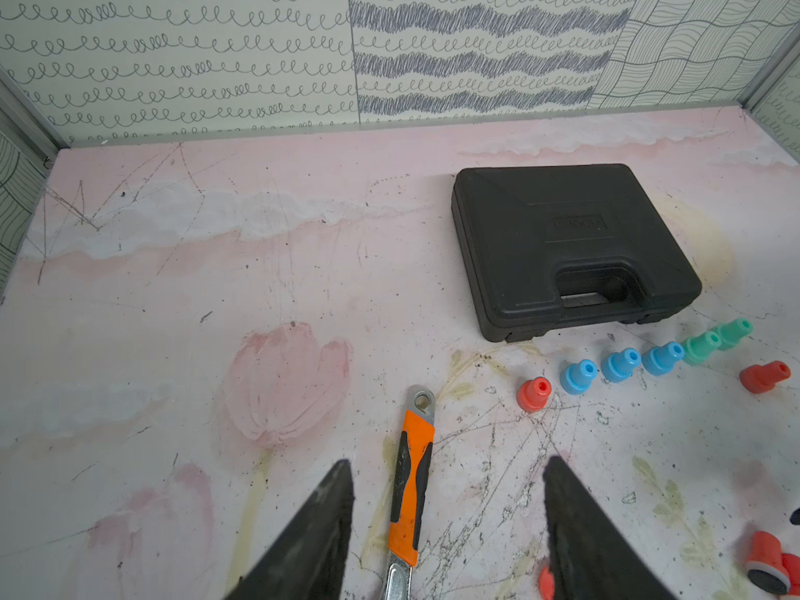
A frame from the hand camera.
Toward the closed black case at pixel (570, 242) in the image: is the orange-handled wrench at pixel (410, 490) moved up or down?
up
In the frame, is the orange-handled wrench at pixel (410, 490) right or left of the jaws?
left
Looking at this shot, are the fingertips on the right side of the closed black case at pixel (570, 242)? (yes/no)
No.
